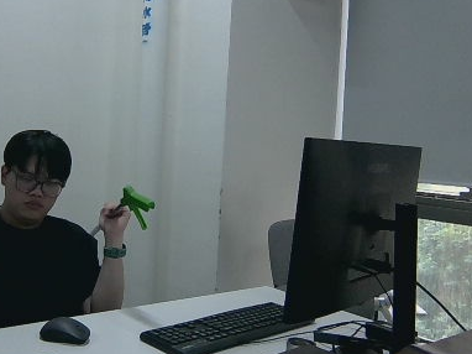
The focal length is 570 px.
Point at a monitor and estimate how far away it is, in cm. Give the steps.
Position in the image: (355, 223)
Opposite edges: (350, 309), (365, 143)
Span in pixels = √((365 − 350)² + (309 − 143)²) = 167 px
True span ≈ 32.6 cm
Depth = focal length × true span / span in pixels = 570 × 32.6 / 167 = 111.3 cm
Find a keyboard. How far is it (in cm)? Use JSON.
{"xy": [188, 341], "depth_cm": 119.4}
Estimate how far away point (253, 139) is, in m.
2.553
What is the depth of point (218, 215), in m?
2.424
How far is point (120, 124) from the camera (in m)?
2.871
